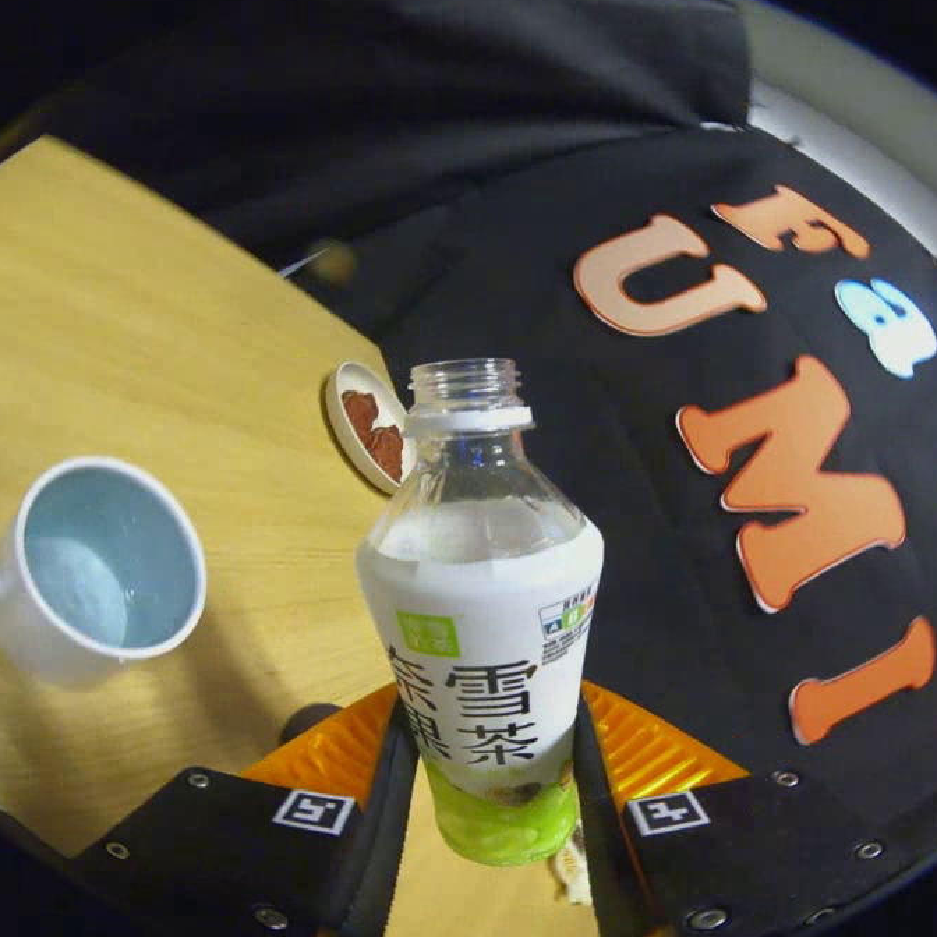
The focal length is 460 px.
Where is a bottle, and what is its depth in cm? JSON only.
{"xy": [483, 548], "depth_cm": 8.5}
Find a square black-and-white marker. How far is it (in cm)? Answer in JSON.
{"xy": [315, 813], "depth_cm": 6.1}
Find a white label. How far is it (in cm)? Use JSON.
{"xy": [483, 622], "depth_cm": 8.4}
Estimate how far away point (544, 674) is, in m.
0.094
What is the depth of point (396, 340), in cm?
78.2
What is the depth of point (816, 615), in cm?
51.2
